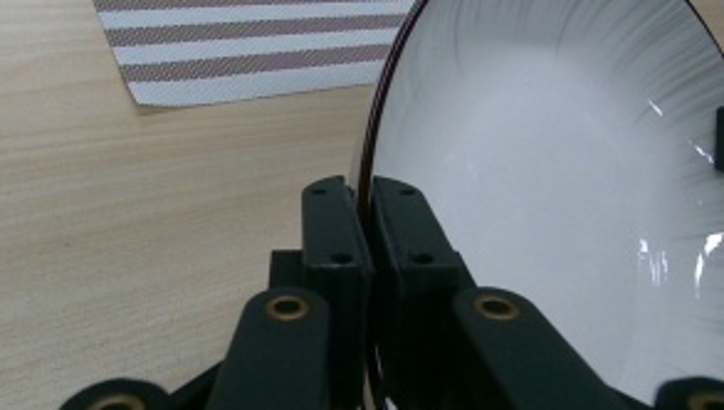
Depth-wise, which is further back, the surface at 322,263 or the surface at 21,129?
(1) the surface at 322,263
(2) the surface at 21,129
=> (2) the surface at 21,129
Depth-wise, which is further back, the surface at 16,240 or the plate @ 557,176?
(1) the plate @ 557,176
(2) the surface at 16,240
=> (1) the plate @ 557,176
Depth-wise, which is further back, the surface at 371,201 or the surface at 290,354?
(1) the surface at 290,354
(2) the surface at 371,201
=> (2) the surface at 371,201
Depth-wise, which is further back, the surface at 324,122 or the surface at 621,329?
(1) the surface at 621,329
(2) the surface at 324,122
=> (2) the surface at 324,122
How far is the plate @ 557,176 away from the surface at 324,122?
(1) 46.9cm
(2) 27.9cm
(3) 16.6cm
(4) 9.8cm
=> (4) 9.8cm
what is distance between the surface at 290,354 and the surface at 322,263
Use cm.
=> 1.8cm
